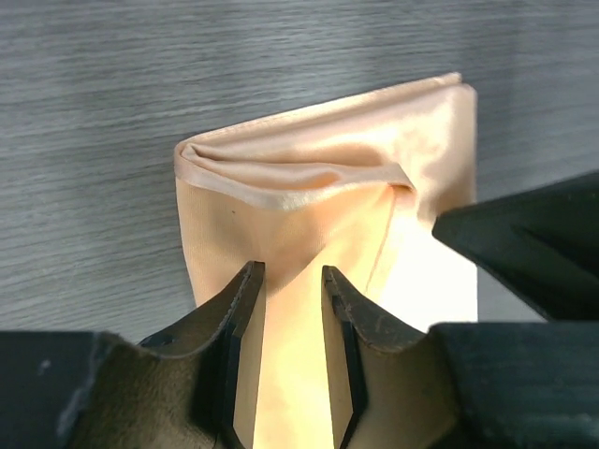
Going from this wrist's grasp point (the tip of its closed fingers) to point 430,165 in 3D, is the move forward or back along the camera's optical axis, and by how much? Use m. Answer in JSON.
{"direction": "forward", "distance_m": 0.028}

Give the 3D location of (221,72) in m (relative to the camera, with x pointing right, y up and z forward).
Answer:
(-0.031, 0.061, 0.144)

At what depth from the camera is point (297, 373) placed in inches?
7.48

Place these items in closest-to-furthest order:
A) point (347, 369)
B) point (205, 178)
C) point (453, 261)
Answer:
point (347, 369) < point (205, 178) < point (453, 261)

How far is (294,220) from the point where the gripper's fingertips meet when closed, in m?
0.02

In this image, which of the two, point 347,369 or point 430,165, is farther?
point 430,165

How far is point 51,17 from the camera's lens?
4.83 inches

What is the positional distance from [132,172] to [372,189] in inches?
3.91

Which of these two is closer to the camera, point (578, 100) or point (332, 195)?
point (332, 195)

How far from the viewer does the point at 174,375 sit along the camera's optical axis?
0.05 m

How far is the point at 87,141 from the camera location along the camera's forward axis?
0.14m

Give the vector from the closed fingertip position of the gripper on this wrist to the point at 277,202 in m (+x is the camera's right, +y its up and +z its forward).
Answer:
(-0.006, 0.028, -0.001)

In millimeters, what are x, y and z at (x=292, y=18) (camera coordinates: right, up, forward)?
(-3, 84, 146)

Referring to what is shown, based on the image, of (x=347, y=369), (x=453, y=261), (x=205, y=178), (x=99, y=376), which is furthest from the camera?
(x=453, y=261)

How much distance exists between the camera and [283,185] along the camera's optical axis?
0.496ft

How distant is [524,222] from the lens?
0.14 meters

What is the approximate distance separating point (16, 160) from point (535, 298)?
20.5cm

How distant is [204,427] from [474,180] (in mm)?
176

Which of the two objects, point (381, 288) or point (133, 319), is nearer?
point (133, 319)

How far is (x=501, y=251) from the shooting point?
154mm

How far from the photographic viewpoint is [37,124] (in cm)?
13.0

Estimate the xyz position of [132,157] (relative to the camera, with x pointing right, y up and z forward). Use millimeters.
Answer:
(-66, 27, 143)

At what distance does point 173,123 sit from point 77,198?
1.87 inches

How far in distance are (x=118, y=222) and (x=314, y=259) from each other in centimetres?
8.4

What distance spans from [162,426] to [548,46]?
23.6cm

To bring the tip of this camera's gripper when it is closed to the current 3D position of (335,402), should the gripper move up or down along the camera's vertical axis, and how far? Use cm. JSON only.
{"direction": "down", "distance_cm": 2.9}

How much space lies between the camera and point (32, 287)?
5.72 inches
